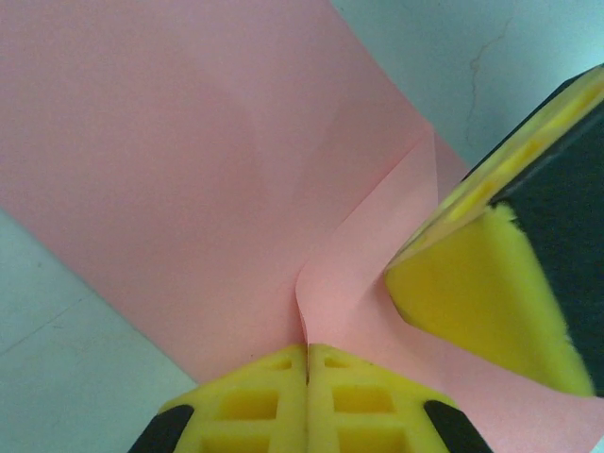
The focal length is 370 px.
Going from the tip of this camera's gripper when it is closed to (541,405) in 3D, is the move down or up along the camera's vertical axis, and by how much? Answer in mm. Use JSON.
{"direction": "down", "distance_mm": 28}

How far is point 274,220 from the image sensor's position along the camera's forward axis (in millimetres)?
98

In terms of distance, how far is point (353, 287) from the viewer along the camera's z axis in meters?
0.105

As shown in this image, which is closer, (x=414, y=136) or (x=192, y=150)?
(x=192, y=150)

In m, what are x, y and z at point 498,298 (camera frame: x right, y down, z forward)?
(0.033, 0.012, 0.063)

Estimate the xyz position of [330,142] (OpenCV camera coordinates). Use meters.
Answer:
(0.008, -0.024, 0.106)

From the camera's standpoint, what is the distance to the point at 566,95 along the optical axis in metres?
0.079

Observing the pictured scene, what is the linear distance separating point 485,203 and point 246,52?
0.237 feet

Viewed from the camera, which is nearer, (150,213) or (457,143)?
(150,213)

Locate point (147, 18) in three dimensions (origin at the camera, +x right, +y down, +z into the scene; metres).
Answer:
(-0.038, -0.051, 0.090)

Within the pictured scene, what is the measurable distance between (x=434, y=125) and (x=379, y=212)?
0.122 feet

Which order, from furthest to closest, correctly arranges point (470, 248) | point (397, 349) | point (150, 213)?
point (397, 349) → point (150, 213) → point (470, 248)

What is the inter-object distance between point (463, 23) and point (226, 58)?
89mm

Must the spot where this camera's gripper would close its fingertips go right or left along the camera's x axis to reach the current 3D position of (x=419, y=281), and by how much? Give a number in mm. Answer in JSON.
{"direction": "right", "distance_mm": 23}

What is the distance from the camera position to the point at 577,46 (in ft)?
0.505

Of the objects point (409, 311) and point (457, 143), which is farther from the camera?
point (457, 143)

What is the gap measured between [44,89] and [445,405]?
0.103 m

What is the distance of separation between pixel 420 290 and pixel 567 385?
0.030 m

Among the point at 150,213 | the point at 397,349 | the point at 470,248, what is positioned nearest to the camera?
the point at 470,248

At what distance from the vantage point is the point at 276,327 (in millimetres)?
95

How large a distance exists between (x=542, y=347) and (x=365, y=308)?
0.165 feet

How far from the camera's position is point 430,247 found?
7.2cm

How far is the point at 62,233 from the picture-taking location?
0.260 ft

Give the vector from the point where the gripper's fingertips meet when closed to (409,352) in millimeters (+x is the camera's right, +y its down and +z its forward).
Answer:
(30, 3, 16)

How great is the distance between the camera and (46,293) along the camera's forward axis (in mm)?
77

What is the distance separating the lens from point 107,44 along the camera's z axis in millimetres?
86

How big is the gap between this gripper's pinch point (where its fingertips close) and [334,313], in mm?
15
